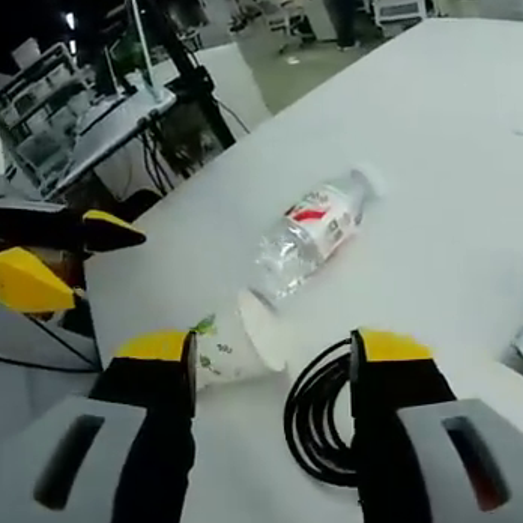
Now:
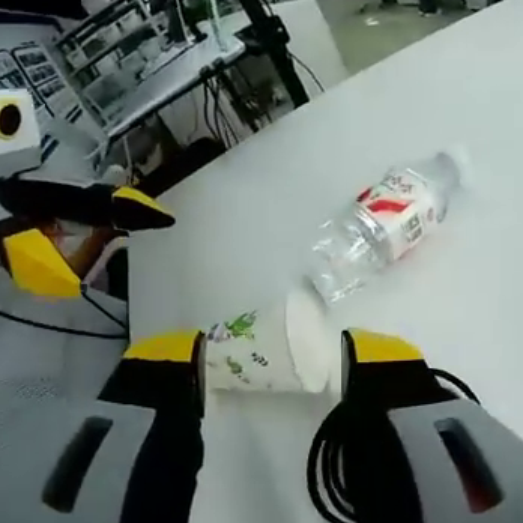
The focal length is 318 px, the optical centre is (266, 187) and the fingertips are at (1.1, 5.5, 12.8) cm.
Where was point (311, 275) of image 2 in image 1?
[254, 284]
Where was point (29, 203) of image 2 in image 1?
[2, 228]
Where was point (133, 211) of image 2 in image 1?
[103, 232]
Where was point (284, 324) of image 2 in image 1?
[241, 318]
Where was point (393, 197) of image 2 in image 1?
[312, 207]
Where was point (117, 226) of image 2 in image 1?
[88, 248]
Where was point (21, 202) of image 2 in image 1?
out of view
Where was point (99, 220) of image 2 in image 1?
[69, 245]
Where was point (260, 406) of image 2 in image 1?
[232, 398]
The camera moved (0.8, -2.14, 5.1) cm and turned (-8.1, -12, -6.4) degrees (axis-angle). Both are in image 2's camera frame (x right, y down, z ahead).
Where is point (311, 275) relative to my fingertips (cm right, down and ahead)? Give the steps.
Same point in image 1: (254, 284)
Lens distortion: small
Without the rotation = (254, 284) rotated by (8.1, 12, 6.4) degrees = (312, 239)
Parallax in y = 239 - 275 = -36 px
Pixels from centre = 239 - 187 = 52 px
Depth = (focal length × move down - pixels from centre × move ahead) / parallax = (318 × (-2.14) - 52 × 5.1) / (-36) = (-680.52 - 265.2) / (-36) = -945.72 / (-36) = 26.3 cm
Right of the camera ≈ 3.9 cm
Down from the camera ≈ 7.6 cm
From the fingertips = (right, down, depth) - fingertips = (3.9, 7.6, 26.3) - (1.1, 5.5, 12.8) = (2.8, 2.1, 13.5) cm
Would closing now pinch that exact spot? no
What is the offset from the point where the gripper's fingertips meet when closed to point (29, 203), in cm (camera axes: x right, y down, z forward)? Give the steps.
Same point in image 1: (2, 228)
Lens distortion: too large to triangulate
Depth by eye ≈ 19.3 cm
Right of the camera ≈ -18.2 cm
Down from the camera ≈ 1.2 cm
From the fingertips = (right, down, depth) - fingertips = (-18.2, 1.2, 19.3) - (1.1, 5.5, 12.8) = (-19.3, -4.3, 6.5) cm
Would closing now pinch that exact spot? no
